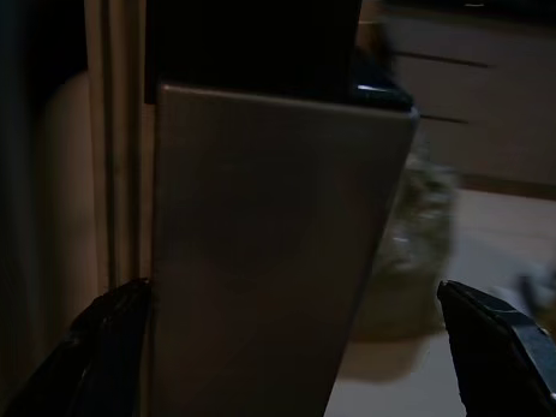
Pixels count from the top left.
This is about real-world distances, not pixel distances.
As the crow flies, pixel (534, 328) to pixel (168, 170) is 7 cm.
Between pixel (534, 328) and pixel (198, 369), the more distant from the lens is pixel (198, 369).
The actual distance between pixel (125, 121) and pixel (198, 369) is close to 6 cm.
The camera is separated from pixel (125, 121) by 10 cm.
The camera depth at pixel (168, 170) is 9 cm.
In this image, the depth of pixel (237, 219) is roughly 9 cm.
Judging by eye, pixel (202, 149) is 9 cm from the camera.
